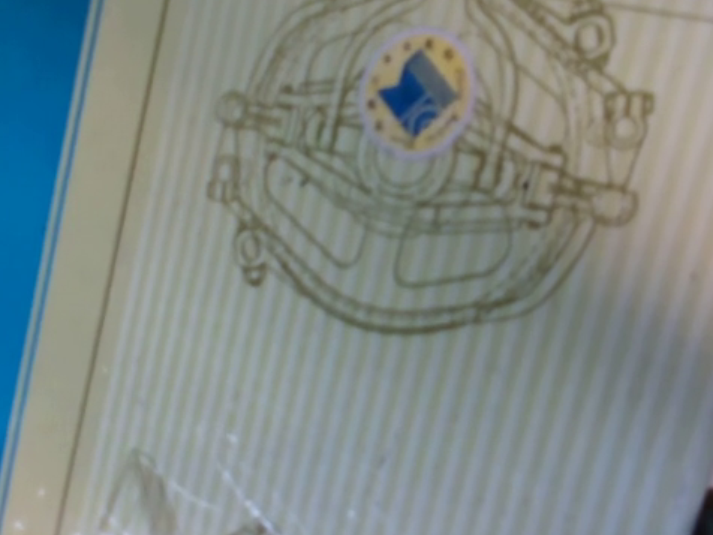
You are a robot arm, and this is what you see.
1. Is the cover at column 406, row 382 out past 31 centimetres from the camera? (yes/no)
No.
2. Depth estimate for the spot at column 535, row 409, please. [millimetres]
121 millimetres.
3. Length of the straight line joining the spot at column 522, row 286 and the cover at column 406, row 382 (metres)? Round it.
0.02 metres.
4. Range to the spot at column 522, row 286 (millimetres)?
122 millimetres.
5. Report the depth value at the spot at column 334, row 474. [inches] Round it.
5 inches.
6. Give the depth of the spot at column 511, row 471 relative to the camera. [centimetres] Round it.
12 centimetres.
